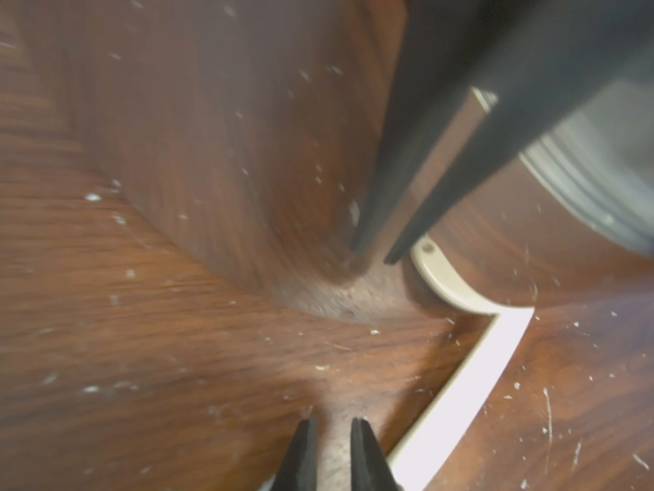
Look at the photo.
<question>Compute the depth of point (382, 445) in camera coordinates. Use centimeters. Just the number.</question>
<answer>12</answer>
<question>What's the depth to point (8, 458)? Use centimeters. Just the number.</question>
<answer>8</answer>
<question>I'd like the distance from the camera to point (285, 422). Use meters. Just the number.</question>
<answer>0.11</answer>
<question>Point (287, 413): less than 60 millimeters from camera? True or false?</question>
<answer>false</answer>
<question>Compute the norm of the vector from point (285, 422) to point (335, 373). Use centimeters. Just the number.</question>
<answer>3</answer>
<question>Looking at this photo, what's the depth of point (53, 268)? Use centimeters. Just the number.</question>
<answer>9</answer>
